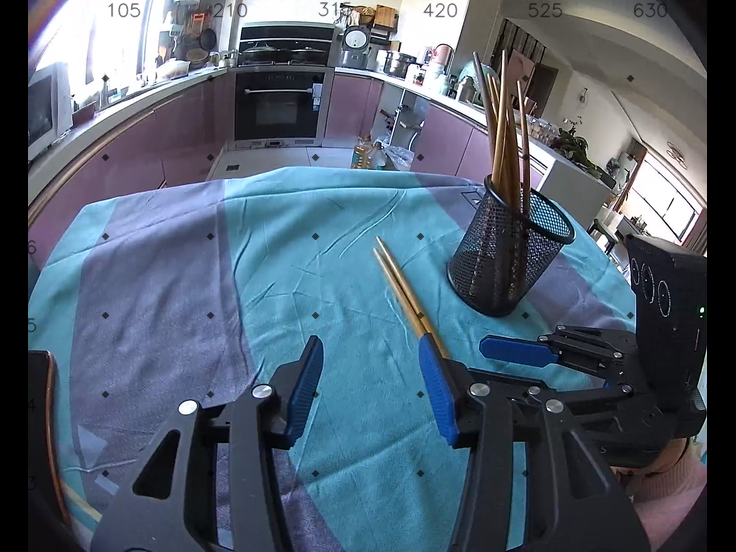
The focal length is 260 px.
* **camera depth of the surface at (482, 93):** 6.6 in
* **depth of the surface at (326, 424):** 5.1 in
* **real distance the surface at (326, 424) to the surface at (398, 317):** 3.7 in
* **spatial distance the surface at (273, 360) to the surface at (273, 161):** 83.9 in
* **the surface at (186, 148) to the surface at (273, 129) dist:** 47.1 in
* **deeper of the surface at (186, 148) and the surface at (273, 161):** the surface at (273, 161)
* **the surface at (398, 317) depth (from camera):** 7.6 in
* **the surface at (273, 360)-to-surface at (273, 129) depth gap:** 71.7 in
